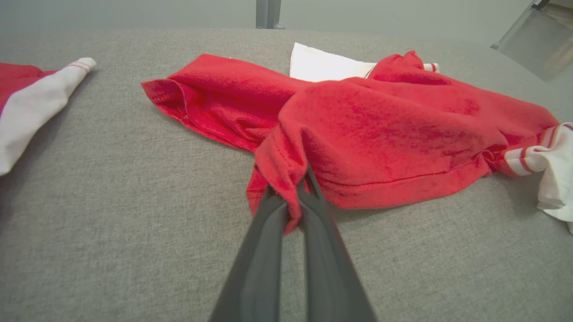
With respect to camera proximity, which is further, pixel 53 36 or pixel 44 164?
pixel 53 36

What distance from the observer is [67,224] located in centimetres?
12.7

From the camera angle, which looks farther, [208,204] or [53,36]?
[53,36]

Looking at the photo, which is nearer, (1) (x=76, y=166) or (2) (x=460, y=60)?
(1) (x=76, y=166)

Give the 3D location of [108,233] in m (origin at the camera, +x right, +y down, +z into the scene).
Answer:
(-0.108, 0.048, 0.128)

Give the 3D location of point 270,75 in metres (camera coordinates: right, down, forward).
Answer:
(-0.012, -0.061, 0.170)

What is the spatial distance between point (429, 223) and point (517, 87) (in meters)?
0.339

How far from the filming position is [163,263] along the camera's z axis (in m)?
0.125

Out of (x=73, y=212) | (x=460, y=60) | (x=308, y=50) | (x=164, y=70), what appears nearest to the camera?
(x=73, y=212)

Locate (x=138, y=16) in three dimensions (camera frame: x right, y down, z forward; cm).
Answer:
(-34.8, -32.5, 49.8)

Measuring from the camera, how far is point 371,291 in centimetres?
13.4

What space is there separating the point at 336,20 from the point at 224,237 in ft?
2.481

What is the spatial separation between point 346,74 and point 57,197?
0.899 ft

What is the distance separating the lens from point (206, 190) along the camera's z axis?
0.153m

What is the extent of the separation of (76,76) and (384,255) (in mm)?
289

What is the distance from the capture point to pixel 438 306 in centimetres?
13.6

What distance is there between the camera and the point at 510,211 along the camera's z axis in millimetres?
182

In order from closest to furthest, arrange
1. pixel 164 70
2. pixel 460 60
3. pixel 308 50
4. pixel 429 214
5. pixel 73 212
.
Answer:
pixel 73 212
pixel 429 214
pixel 164 70
pixel 308 50
pixel 460 60

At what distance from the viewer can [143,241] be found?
0.130 meters

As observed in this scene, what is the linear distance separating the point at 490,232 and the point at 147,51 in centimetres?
36.9

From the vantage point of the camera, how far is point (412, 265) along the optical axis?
0.146 meters

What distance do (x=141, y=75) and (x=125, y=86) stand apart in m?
0.020

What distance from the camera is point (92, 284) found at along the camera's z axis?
0.114 metres
